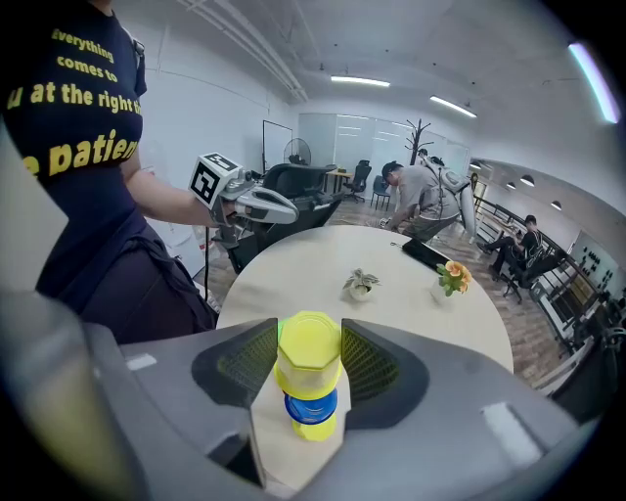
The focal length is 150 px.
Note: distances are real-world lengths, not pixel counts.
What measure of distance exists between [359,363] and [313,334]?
0.04 m

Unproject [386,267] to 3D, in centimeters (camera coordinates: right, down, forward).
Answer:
(29.0, 7.9, 53.0)

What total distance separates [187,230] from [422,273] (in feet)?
6.07

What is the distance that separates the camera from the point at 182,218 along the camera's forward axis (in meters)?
0.23

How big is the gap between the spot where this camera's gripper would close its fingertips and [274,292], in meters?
0.34

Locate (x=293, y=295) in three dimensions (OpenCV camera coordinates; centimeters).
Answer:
(-5.1, 13.8, 41.2)

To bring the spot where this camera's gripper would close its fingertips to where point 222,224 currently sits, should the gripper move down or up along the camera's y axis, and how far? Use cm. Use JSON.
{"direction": "up", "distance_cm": 9.3}

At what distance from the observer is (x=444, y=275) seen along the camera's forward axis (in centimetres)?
34.5

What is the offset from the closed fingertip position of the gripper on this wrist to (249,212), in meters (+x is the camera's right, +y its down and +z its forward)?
(-0.093, -0.109, 0.120)

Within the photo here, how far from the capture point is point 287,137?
289.9 cm

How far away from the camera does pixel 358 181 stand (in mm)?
3680

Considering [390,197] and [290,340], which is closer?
[290,340]

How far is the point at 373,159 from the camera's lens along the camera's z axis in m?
3.50

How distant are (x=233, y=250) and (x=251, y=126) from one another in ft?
8.71

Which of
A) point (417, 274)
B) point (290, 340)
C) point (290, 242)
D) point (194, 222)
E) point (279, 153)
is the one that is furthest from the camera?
point (279, 153)

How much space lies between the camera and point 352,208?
3.46 metres

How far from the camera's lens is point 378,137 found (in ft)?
10.53

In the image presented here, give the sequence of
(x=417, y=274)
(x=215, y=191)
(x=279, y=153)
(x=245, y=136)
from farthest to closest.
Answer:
(x=279, y=153) > (x=245, y=136) > (x=417, y=274) > (x=215, y=191)

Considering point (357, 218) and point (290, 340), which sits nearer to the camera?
point (290, 340)

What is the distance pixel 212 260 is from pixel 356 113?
183.35 inches

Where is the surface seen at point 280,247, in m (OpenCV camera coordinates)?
(-0.132, 0.000, 0.612)

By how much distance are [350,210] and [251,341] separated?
11.465ft

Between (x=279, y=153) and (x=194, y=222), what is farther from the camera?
(x=279, y=153)

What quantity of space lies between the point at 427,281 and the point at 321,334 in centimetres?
56.1

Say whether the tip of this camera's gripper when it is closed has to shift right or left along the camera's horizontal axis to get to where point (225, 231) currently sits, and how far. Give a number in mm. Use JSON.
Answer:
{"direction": "left", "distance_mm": 156}

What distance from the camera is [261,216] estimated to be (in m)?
0.23

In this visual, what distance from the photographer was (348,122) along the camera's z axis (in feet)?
10.58
